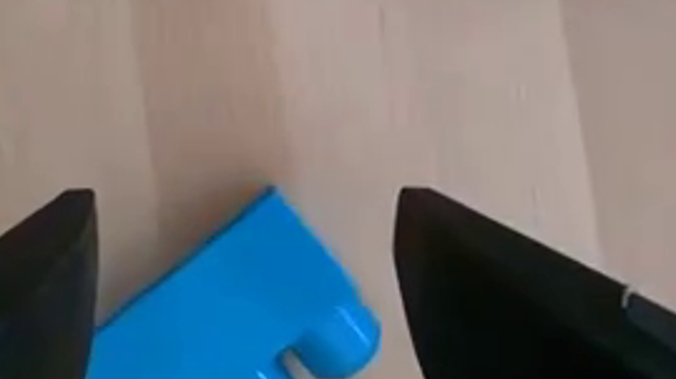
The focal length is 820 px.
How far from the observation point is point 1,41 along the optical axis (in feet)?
0.891

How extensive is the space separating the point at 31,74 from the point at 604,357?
0.797 feet

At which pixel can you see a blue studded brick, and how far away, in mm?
(207,360), 252 mm

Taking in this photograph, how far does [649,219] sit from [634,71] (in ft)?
0.159

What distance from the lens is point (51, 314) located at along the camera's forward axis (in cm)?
7.7

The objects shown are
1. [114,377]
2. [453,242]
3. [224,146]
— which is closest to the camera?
[453,242]

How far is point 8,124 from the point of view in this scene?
27.4 centimetres

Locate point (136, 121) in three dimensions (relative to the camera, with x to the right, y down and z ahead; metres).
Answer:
(-0.070, -0.023, 0.278)

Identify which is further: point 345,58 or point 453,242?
point 345,58

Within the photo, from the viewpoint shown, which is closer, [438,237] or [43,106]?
[438,237]

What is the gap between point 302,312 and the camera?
0.255 metres

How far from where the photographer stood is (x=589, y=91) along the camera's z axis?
0.941ft

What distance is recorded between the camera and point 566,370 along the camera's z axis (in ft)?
0.263

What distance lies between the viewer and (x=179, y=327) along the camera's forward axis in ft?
0.824

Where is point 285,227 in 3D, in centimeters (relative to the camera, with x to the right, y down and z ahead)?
(-1.7, 1.1, 25.3)

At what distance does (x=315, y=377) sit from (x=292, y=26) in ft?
0.376

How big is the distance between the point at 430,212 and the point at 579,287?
3.1cm

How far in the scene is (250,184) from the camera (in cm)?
28.2
